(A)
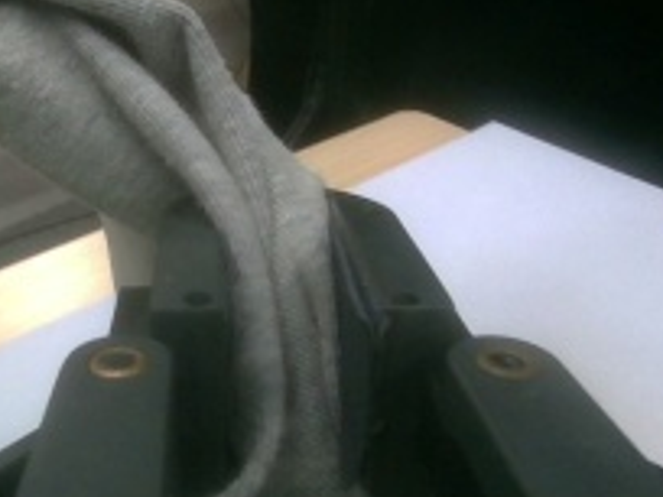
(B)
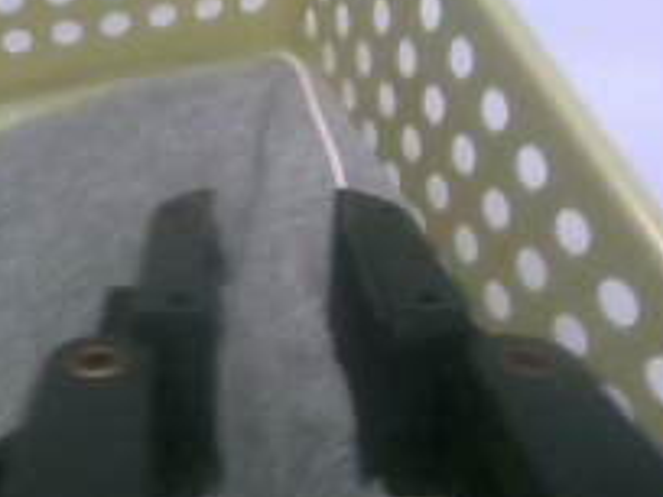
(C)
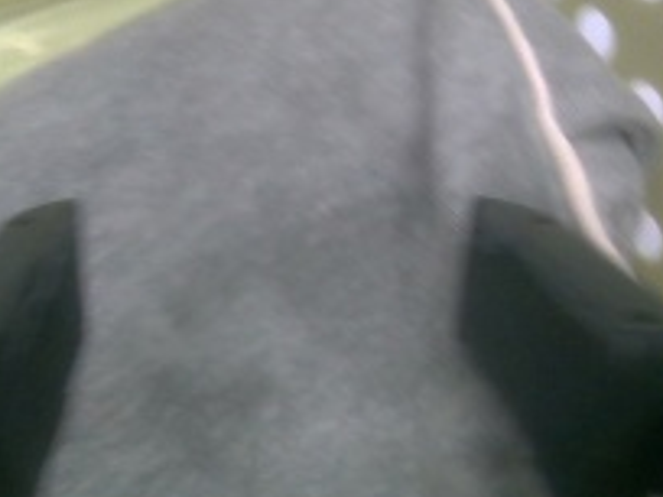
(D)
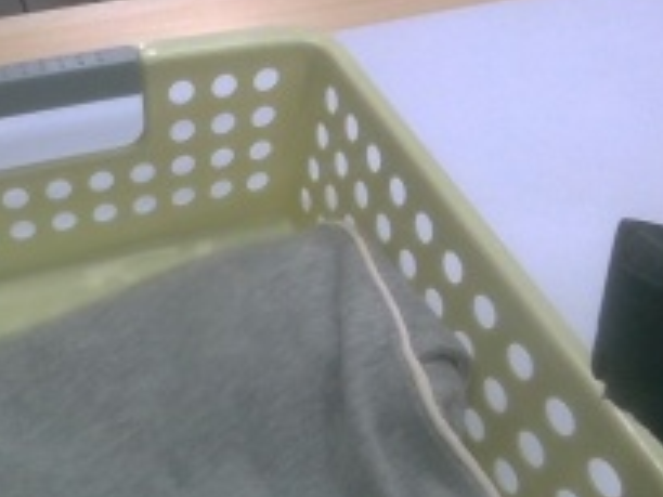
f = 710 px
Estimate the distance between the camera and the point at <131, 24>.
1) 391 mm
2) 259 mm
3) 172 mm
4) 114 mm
1
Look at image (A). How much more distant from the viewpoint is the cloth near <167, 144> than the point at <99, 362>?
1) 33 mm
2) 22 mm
2
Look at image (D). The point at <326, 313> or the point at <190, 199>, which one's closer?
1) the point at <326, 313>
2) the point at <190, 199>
1
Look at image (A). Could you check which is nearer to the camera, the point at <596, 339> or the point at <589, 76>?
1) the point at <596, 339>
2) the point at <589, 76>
1
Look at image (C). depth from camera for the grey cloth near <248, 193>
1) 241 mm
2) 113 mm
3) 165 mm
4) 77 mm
2
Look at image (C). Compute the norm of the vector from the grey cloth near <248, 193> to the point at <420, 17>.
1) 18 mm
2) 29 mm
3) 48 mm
3
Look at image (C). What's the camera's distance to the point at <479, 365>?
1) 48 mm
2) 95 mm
2
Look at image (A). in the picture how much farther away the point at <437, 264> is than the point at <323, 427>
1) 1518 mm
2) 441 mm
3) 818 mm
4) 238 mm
2
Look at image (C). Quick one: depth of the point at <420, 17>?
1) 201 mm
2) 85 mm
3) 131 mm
3
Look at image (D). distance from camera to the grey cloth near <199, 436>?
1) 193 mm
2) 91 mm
1
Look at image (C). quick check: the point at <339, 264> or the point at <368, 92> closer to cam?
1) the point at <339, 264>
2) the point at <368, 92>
1
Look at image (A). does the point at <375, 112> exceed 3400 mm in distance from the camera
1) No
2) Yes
1
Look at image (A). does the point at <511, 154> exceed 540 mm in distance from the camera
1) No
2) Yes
2
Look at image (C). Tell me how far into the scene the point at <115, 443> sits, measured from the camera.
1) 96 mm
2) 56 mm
1
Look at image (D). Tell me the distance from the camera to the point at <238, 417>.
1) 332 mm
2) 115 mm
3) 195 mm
3
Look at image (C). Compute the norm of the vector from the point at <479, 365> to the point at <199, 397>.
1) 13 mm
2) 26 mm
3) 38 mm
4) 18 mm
3
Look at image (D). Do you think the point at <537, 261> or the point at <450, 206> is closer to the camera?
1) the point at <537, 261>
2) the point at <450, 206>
2
